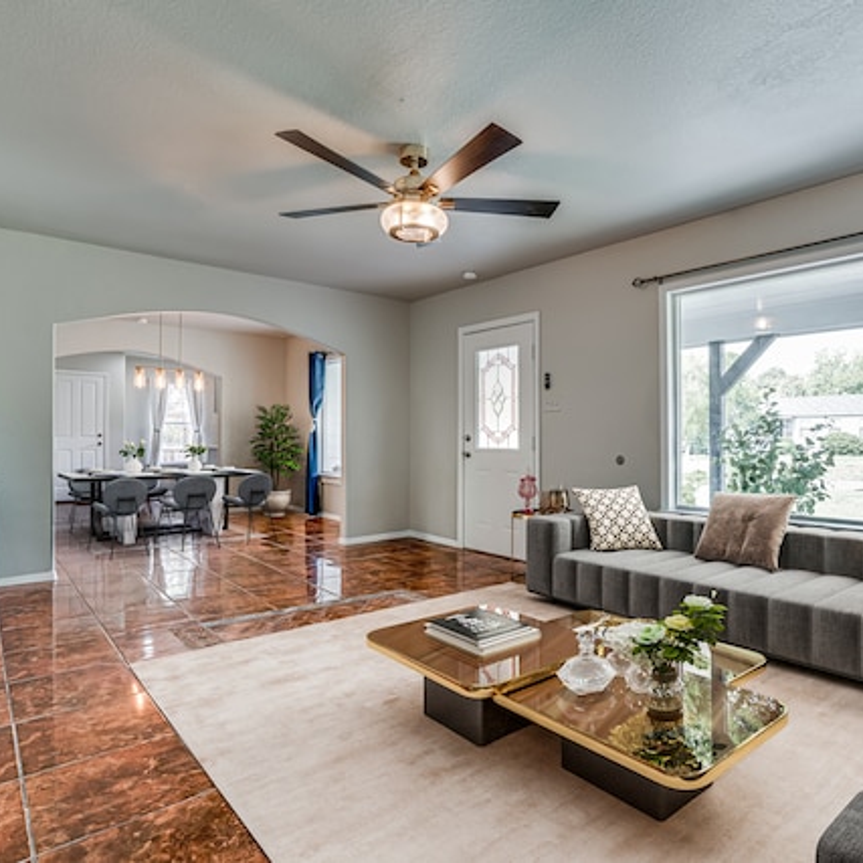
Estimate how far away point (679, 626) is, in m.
1.945
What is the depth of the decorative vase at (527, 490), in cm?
531.6
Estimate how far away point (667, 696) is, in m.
2.008
